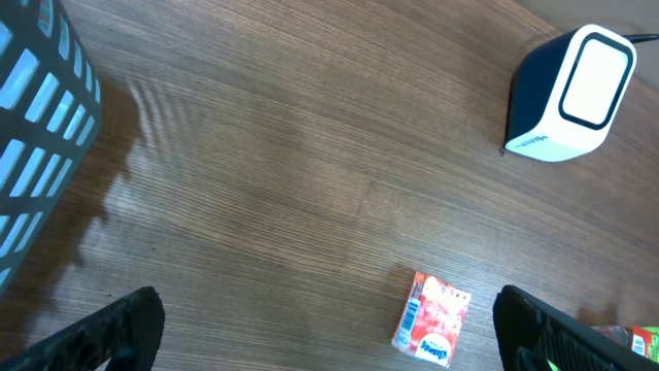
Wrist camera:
How far do you have to raise or lower the gripper, in its own frame, to point straight at the snack bag @ (426, 334)? Tell me briefly.
Answer:
Just 18.3 cm down.
How far ahead, along the approach direction, is the snack bag @ (426, 334) from the gripper fingers? Tell me briefly.
Answer:
14.4 cm forward.
Is the snack bag @ (426, 334) on the left or right of the gripper as seen in the photo? Tell me briefly.
Answer:
The snack bag @ (426, 334)? right.
